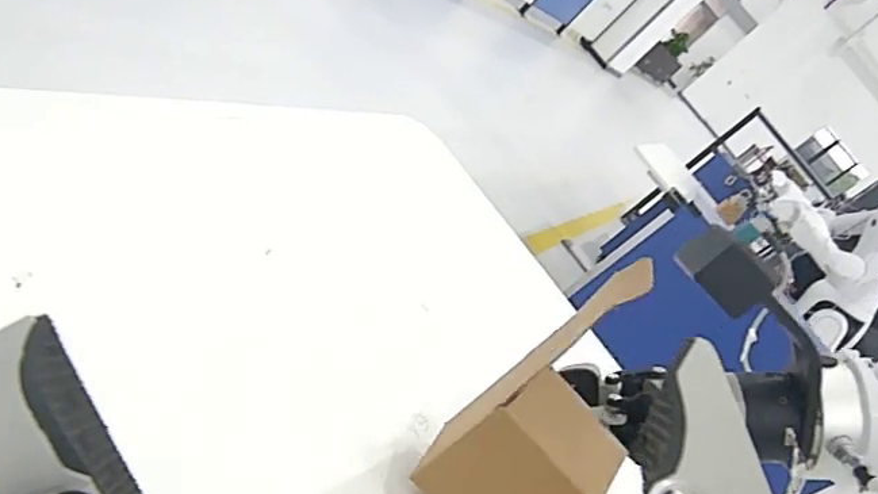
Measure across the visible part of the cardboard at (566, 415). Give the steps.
True span ≈ 8.6 cm
Edges: (520, 363), (617, 472)
Apparent span = √((617 - 520)² + (472 - 363)²) = 146 px
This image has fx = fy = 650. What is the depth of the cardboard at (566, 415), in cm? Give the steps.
Depth = focal length × true span / apparent span = 650 × 8.6 / 146 = 38.3 cm
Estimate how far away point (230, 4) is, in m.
2.238
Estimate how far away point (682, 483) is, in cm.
9.0
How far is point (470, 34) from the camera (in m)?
4.322
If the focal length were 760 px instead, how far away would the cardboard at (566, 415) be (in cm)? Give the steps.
Depth = focal length × true span / apparent span = 760 × 8.6 / 146 = 44.8 cm
